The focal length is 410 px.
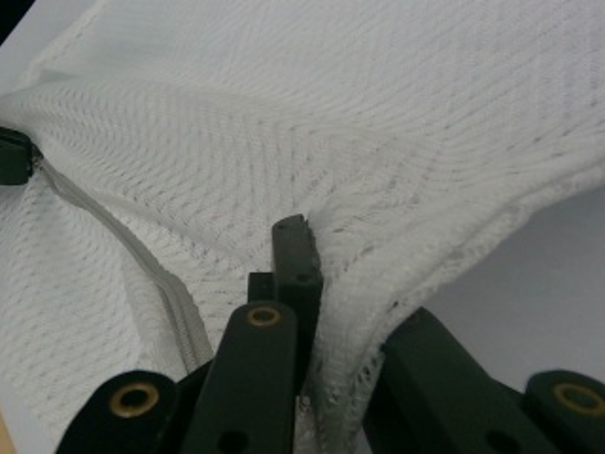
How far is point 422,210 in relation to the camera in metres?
0.10

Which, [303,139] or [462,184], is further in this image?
[303,139]

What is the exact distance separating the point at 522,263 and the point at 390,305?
7.0 centimetres

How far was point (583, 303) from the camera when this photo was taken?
11.6cm

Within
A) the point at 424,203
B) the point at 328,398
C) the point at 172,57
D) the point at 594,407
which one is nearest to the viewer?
the point at 594,407

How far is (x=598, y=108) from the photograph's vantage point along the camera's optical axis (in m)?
0.10

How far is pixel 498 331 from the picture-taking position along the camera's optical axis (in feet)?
0.40

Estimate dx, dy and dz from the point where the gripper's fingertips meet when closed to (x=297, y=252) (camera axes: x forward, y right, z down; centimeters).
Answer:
(-2.0, -0.2, -0.3)

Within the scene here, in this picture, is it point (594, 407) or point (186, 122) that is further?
point (186, 122)

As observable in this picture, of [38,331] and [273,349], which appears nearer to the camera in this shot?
[273,349]

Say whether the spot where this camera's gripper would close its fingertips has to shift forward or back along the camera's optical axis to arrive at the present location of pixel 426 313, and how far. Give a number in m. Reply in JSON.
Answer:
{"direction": "back", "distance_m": 0.035}

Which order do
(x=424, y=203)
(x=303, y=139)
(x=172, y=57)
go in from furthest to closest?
(x=172, y=57)
(x=303, y=139)
(x=424, y=203)

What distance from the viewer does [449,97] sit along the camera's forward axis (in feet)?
0.44

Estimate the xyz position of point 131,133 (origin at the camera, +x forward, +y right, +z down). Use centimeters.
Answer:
(19.5, -8.4, -4.6)

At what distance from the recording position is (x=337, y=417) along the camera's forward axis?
2.98 inches

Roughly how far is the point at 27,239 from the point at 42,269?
0.02 meters

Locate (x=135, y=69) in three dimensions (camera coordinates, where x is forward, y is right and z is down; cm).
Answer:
(25.8, -10.8, -10.2)

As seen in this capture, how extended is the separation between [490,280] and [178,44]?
0.22m

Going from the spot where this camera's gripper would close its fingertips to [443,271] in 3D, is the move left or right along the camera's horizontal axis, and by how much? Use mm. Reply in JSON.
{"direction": "right", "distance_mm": 27}

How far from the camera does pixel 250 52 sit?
0.21 m

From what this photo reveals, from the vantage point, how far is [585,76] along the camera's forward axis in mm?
107

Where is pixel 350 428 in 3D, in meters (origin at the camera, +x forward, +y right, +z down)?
(0.075, 0.009, 0.036)

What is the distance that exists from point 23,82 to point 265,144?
0.960 feet

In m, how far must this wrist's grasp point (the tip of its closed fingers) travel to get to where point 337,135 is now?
0.05

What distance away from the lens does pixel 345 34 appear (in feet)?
0.59

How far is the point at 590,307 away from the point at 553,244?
0.02m

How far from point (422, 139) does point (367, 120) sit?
0.093ft
